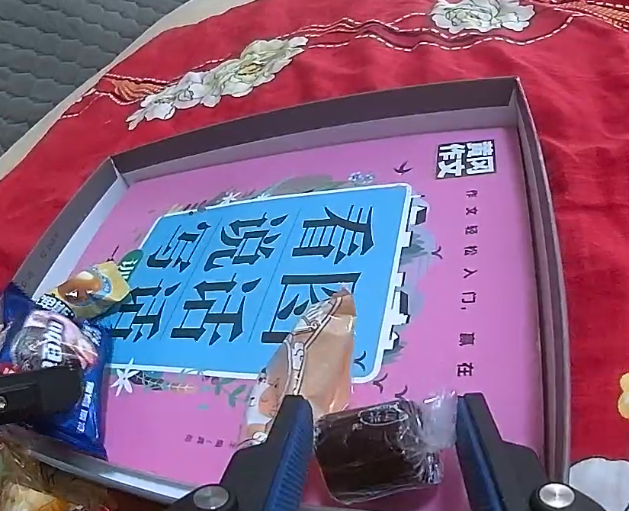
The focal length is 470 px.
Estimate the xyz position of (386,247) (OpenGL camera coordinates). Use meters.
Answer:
(0.032, 0.004, -0.207)

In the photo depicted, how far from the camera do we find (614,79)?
232 millimetres

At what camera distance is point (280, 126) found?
29.0 centimetres

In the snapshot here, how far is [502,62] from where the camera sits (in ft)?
0.942

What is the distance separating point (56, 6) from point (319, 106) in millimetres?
810

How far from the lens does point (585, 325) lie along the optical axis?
145 mm

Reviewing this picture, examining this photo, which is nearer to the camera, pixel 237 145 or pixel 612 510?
pixel 612 510

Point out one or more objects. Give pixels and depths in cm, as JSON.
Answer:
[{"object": "dark brown wrapped cake", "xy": [378, 448], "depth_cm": 10.8}, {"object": "tray", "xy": [546, 226], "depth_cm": 15.3}, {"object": "Oreo packet", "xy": [47, 358], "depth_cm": 17.8}]

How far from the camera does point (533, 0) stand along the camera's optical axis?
352 mm

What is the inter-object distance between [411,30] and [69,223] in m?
0.313

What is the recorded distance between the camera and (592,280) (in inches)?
6.13

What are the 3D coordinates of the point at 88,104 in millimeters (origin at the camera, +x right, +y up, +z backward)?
(-312, 206, -562)

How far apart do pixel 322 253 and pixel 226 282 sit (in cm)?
4.9

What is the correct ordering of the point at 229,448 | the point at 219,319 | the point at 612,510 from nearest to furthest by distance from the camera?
1. the point at 612,510
2. the point at 229,448
3. the point at 219,319

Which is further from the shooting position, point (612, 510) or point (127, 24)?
point (127, 24)

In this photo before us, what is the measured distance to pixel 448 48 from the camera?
32.8 cm

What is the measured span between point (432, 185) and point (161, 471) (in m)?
0.181

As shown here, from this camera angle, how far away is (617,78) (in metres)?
0.231
